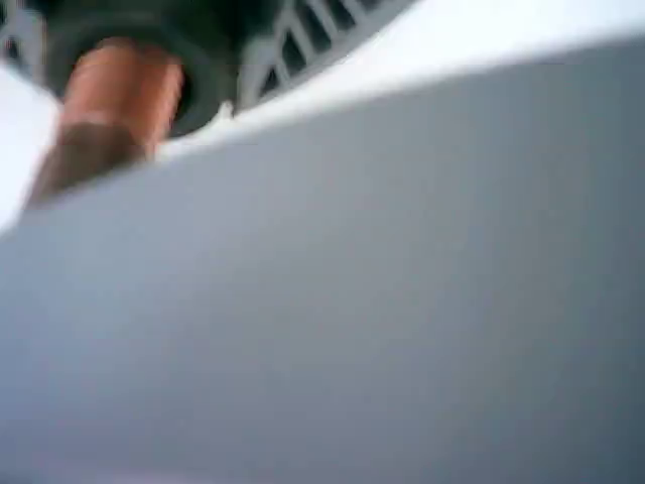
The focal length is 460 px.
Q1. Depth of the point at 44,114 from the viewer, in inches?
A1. around 10.9 in

